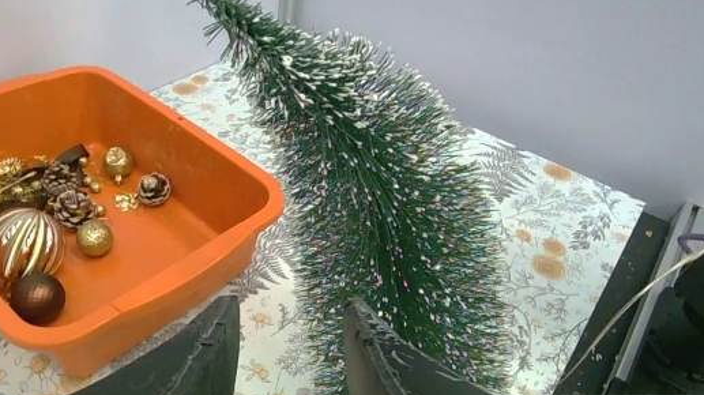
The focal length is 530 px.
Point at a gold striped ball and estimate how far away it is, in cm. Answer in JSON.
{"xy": [23, 243], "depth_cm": 50.5}
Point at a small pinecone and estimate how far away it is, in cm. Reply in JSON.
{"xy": [74, 209], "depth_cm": 58.3}
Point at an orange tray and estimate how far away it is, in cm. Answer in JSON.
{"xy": [214, 202], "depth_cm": 60.2}
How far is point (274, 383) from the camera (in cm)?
49.4
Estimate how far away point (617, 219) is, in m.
0.717
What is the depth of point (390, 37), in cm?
91.2
